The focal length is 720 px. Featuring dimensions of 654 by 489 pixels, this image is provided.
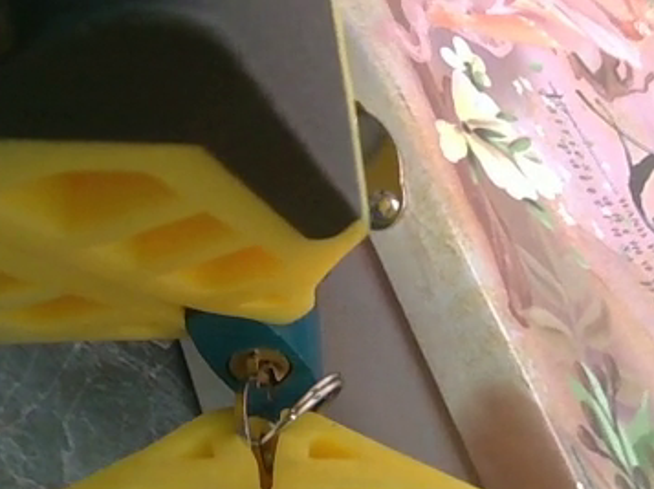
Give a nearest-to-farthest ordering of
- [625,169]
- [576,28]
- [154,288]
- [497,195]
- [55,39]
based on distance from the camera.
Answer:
[55,39]
[154,288]
[497,195]
[625,169]
[576,28]

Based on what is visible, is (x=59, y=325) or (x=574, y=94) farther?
(x=574, y=94)

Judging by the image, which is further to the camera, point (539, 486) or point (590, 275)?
point (590, 275)

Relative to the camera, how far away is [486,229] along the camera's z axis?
0.376ft

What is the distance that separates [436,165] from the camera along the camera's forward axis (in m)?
0.115

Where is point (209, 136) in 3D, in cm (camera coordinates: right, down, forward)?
(-0.6, -0.6, 3.8)

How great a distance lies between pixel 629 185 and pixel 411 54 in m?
0.059

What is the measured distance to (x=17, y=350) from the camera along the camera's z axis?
0.146m

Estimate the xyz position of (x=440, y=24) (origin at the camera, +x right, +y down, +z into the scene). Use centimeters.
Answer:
(2.2, -4.3, 13.9)

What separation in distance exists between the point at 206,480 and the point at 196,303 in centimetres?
1.9

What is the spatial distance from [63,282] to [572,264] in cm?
9.3

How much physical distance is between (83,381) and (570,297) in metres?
0.099

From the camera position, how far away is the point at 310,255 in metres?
0.062

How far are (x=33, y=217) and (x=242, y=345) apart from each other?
43mm

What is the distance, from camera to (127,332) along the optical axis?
7.8cm

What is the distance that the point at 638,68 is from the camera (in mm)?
190

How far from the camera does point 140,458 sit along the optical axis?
0.079m

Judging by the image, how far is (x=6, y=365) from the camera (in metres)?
0.144

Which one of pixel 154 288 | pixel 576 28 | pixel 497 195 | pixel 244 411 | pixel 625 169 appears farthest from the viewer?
pixel 576 28

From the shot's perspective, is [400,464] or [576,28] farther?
[576,28]

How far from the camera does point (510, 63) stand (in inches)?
5.86

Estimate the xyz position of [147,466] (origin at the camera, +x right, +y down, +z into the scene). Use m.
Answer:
(-0.019, 0.024, 0.078)

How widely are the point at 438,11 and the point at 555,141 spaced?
35 millimetres
